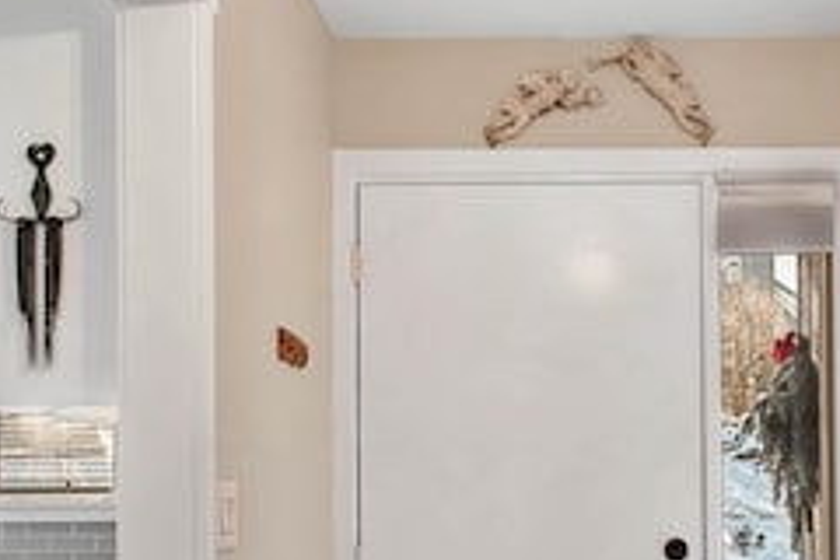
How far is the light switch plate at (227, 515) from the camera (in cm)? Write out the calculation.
Opposite edges: (228, 479), (227, 552)
Real size ≈ 13.1 cm
Apparent size = √((228 − 227)² + (552 − 479)²) = 73 px
Focal length ≈ 1330 px
Distance from the camera = focal length × real size / apparent size = 1330 × 13.1 / 73 = 238.7 cm
